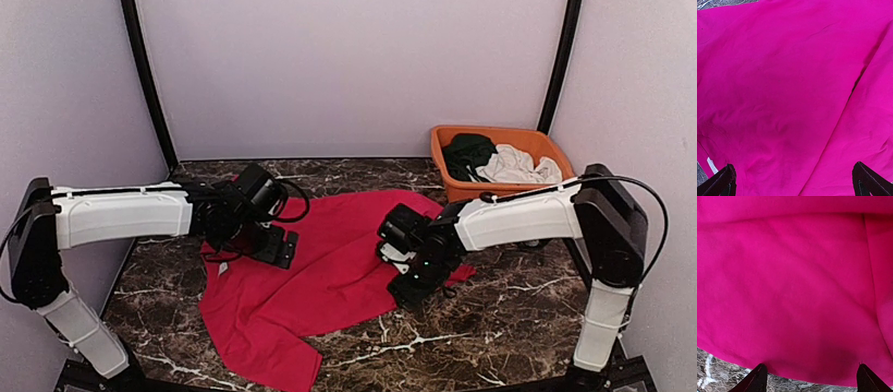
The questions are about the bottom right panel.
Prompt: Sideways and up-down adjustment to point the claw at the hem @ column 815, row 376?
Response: right: 0.3cm, then down: 1.0cm

